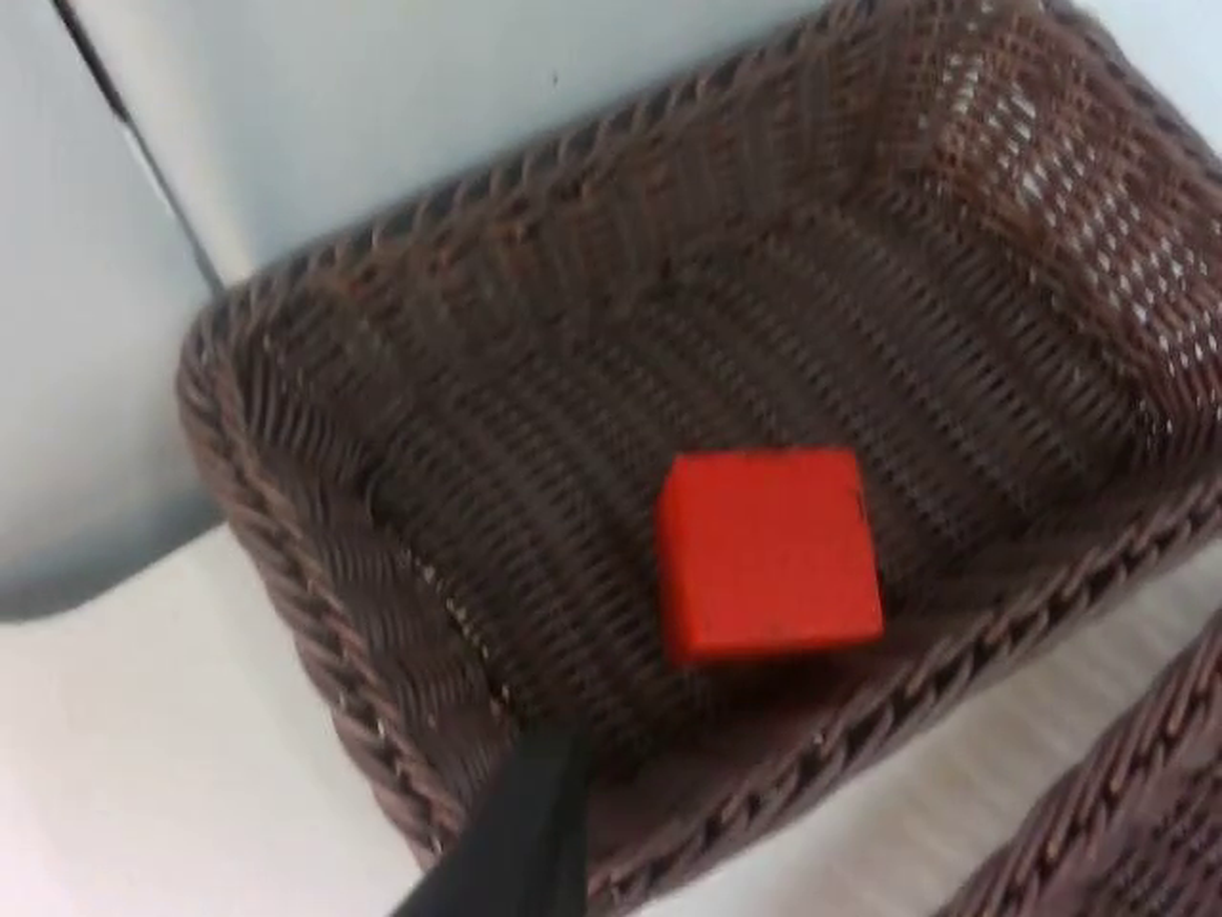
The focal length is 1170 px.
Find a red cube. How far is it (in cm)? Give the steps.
Location: (766, 553)
Edges: (755, 451), (777, 652)
Span in the image = sqrt((777 - 755)**2 + (652 - 451)**2) = 202 px
Real span ~ 5.1 cm
Depth = focal length * real span / span in the image = 1170 * 5.1 / 202 = 29.5 cm
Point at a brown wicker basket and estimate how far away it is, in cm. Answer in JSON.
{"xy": [909, 234], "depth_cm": 38.2}
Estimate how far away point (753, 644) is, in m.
0.281
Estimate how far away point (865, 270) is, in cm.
37.7
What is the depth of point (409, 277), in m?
0.323
